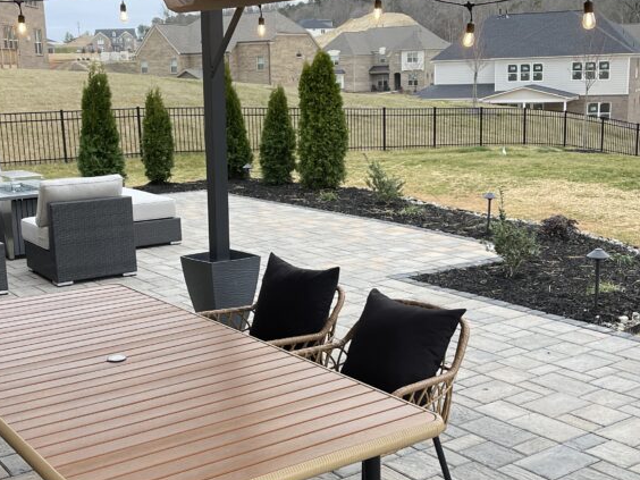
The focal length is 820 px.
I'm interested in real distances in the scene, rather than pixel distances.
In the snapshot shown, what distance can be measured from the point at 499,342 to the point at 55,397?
3629mm

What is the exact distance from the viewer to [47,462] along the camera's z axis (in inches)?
90.8

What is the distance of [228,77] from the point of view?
13091mm

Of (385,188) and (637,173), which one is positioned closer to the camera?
(385,188)

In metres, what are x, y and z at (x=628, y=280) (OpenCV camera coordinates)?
(2.75, 0.37, 7.38)

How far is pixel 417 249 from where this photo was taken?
28.7ft

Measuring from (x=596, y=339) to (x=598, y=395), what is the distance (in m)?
1.11

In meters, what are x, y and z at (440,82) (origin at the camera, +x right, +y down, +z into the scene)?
(5.81, -7.60, 39.76)

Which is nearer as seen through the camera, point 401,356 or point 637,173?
point 401,356

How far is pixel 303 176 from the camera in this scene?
503 inches

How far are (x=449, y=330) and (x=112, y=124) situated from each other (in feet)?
35.3

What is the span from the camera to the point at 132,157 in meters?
20.2

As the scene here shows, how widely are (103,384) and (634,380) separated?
337 cm

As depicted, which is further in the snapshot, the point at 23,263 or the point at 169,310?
the point at 23,263

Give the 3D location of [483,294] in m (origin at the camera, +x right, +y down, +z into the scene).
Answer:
(1.39, 0.46, 6.96)

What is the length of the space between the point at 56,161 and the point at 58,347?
1713cm

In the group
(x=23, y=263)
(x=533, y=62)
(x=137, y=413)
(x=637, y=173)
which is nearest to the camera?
(x=137, y=413)

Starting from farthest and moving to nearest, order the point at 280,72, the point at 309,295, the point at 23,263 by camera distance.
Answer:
the point at 280,72 > the point at 23,263 > the point at 309,295

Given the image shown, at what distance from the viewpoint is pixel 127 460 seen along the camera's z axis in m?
2.33

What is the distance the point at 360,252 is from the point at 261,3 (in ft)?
15.1

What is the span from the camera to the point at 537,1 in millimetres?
42668

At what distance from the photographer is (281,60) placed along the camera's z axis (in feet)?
144

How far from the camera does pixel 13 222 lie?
8.59 metres
